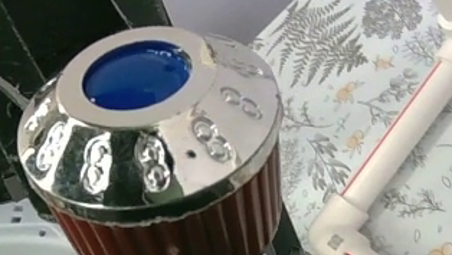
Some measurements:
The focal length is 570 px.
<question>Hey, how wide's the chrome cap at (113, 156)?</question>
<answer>4.0 cm, roughly.</answer>
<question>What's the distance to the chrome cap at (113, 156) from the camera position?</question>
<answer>It's roughly 7.7 cm from the lens.</answer>
